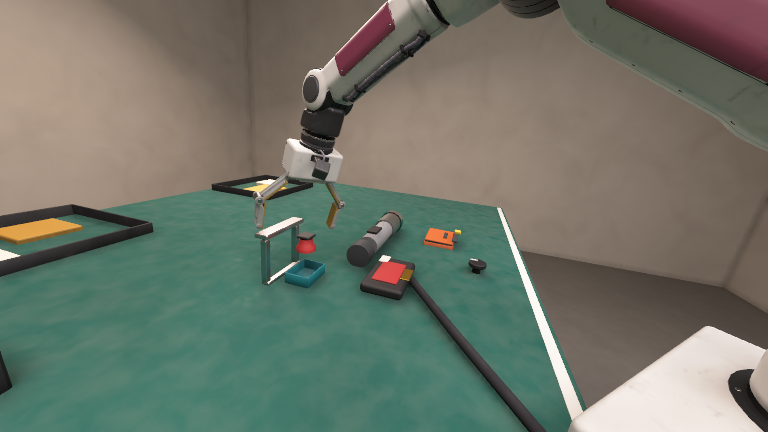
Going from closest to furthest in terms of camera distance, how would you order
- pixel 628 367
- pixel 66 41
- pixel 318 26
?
pixel 628 367 < pixel 66 41 < pixel 318 26

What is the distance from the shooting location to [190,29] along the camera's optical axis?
2.695m

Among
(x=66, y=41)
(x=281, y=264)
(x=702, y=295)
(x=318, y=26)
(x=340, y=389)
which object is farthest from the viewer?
(x=318, y=26)

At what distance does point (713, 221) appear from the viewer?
2519 mm

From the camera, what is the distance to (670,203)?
2.575 m

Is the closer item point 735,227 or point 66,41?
point 66,41

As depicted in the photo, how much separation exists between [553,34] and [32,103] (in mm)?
3875

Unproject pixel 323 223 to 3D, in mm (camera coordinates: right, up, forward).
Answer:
(-206, -26, 979)

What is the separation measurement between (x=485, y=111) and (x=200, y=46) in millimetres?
2866

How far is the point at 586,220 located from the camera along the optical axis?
280.1 cm

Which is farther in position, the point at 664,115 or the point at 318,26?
the point at 318,26

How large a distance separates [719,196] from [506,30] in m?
2.332

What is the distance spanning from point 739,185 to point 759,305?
97.7 cm

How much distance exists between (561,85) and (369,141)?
6.249 feet

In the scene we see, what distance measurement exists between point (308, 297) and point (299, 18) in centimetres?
352.0

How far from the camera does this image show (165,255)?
663 mm

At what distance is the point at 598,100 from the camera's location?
254.0 centimetres

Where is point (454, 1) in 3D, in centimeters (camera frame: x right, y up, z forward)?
(8.0, 24.3, 32.6)

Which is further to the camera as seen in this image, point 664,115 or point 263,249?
point 664,115

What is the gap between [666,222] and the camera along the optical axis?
2.619m

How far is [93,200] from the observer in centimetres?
220.3

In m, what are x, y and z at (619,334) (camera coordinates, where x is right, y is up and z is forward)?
(1.471, -0.740, 1.795)

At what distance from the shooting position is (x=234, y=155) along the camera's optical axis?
3.449m
